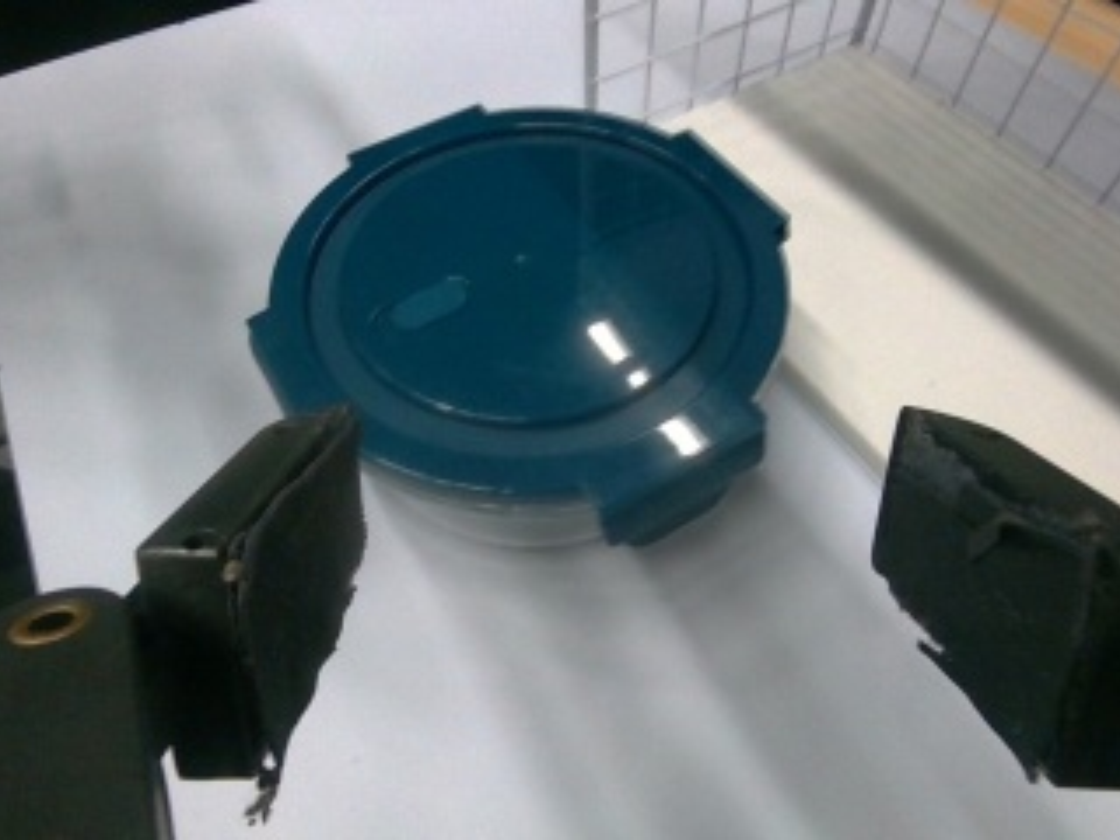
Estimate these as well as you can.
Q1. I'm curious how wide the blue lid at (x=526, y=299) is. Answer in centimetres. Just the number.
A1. 14.3

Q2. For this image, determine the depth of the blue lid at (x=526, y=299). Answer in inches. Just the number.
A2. 8.2

